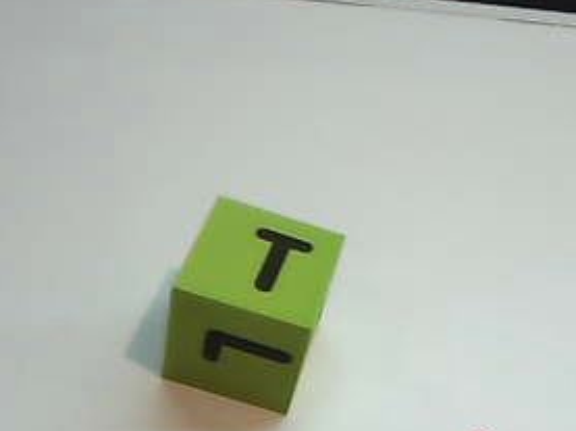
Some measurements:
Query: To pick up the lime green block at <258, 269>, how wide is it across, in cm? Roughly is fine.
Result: Maybe 5 cm.
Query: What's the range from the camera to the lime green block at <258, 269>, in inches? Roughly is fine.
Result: 13 in, roughly.
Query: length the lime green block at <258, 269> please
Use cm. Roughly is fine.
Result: That's around 7 cm.
